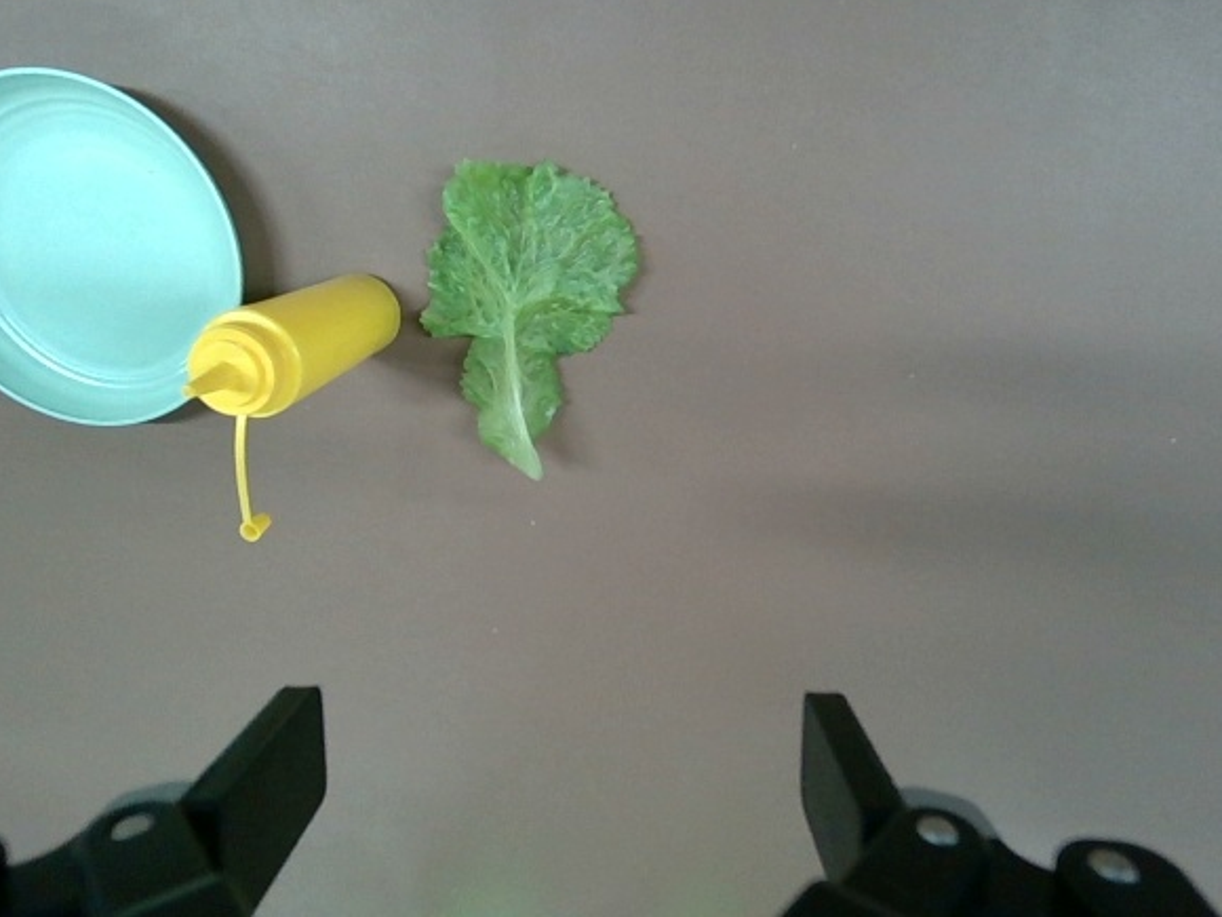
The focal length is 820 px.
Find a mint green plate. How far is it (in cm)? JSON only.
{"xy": [93, 254], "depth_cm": 47.4}
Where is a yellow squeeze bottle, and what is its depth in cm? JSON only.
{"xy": [266, 353], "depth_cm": 33.5}
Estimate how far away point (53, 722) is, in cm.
58.9
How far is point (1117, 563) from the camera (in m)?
0.489
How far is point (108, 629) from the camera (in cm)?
56.0
